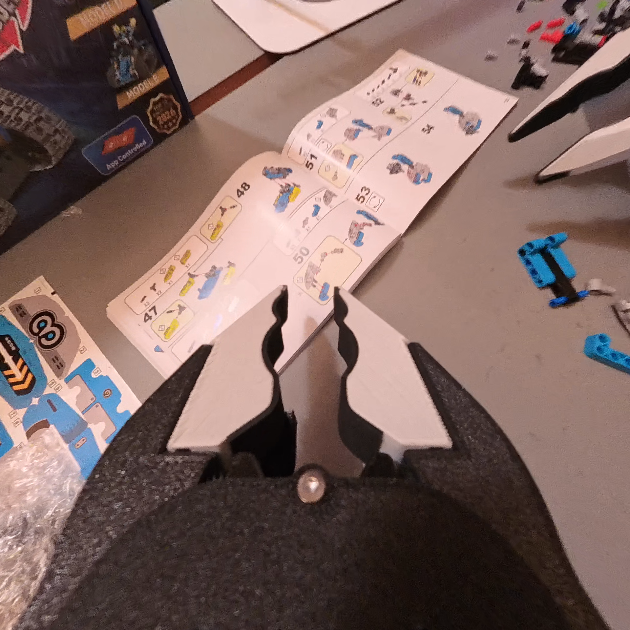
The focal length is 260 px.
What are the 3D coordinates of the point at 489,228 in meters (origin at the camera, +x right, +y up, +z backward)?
(0.133, 0.066, -0.201)

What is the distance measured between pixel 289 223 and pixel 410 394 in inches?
5.98

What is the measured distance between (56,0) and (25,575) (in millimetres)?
287

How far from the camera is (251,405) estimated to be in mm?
72

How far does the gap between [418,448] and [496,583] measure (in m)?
0.024

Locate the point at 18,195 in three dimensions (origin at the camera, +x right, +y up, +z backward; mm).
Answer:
(-217, 87, -193)

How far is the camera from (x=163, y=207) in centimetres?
22.1

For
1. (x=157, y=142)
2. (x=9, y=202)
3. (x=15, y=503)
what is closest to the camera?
(x=15, y=503)

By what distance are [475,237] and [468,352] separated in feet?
0.292

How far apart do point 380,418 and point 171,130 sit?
0.983ft

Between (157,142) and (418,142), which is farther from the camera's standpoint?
(157,142)

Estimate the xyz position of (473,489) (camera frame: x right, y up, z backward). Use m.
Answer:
(0.033, -0.036, -0.055)

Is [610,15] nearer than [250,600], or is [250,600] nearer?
[250,600]

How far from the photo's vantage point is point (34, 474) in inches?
5.02

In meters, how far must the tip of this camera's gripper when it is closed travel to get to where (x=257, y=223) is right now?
0.079

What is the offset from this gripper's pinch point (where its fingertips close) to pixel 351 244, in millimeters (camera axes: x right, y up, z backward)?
(25, 34, -29)

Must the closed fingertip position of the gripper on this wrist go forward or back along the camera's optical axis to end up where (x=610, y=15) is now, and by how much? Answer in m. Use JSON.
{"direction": "forward", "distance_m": 0.112}

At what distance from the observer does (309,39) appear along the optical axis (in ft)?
0.900

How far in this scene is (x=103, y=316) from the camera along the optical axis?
193 millimetres

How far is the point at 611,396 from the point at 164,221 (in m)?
0.334

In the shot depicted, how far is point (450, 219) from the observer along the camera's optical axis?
20.5cm

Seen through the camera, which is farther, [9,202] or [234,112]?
[234,112]

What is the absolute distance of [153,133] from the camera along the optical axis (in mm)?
232

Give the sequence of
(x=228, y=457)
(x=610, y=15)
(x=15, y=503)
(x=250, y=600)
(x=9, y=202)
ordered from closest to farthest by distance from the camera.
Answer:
(x=250, y=600) < (x=228, y=457) < (x=15, y=503) < (x=9, y=202) < (x=610, y=15)

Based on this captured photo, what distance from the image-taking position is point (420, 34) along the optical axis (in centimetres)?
27.5

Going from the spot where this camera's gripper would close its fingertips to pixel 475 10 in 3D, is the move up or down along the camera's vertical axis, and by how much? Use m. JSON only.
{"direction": "up", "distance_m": 0.312}

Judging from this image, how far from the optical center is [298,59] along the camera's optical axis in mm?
271
